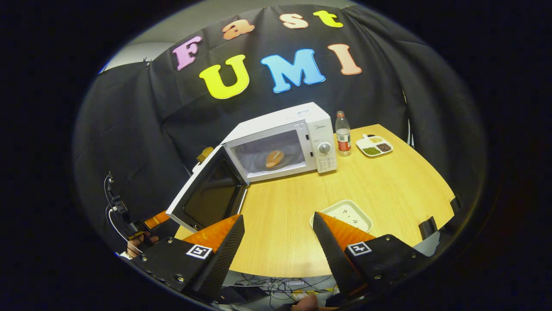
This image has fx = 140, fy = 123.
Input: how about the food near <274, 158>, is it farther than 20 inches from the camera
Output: Yep.
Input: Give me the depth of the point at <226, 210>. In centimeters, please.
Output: 41 centimeters.
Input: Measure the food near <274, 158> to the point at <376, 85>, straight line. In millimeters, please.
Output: 867 millimeters.
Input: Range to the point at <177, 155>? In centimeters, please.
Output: 83 centimeters.
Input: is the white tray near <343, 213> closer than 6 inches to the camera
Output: Nope.
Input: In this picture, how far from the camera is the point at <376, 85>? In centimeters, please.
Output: 60 centimeters.
